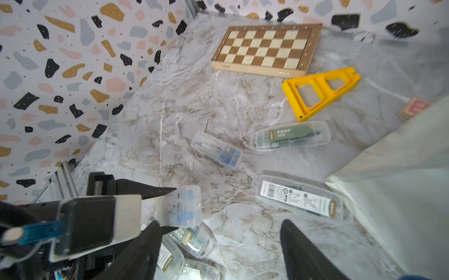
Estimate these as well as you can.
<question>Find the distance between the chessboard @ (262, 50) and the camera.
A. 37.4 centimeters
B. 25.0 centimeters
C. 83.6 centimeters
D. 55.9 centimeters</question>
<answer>A.</answer>
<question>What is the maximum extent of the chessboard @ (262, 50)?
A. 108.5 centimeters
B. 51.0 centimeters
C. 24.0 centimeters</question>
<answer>C.</answer>
